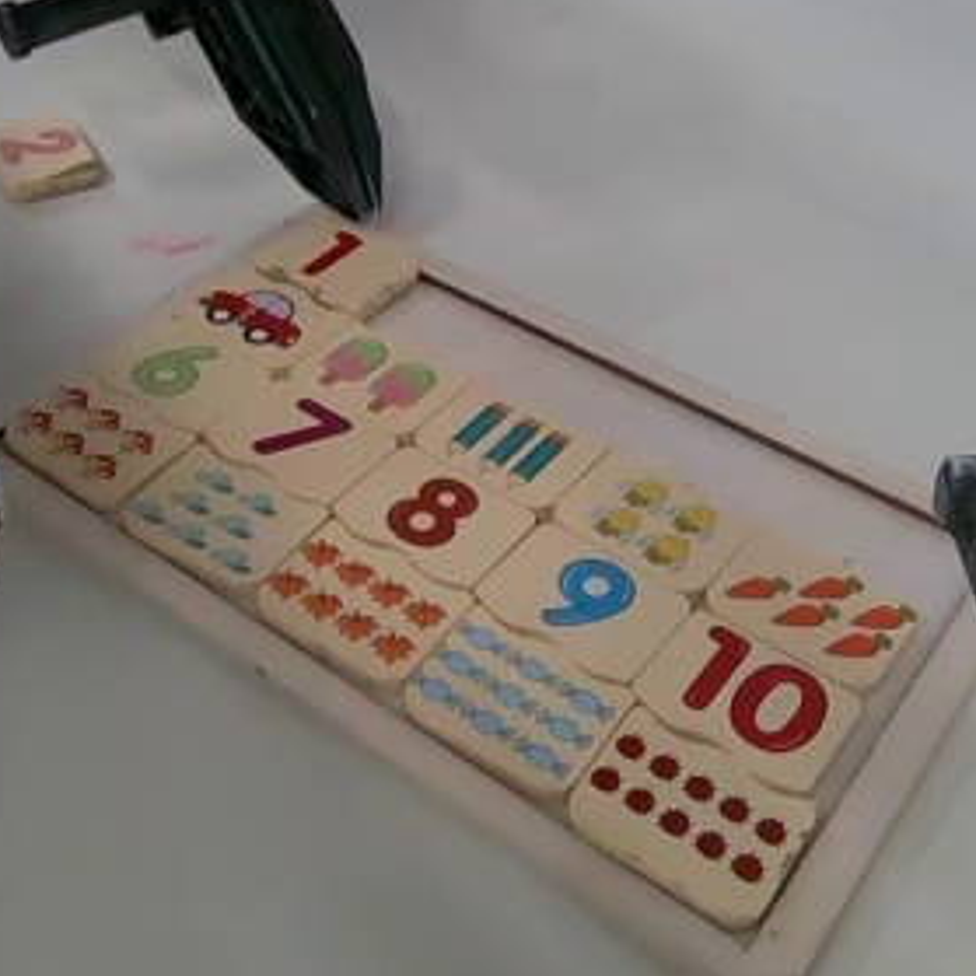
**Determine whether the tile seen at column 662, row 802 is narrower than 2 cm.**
No

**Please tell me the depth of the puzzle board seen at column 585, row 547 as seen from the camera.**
27.3 cm

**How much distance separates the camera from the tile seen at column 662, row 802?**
22.9 cm

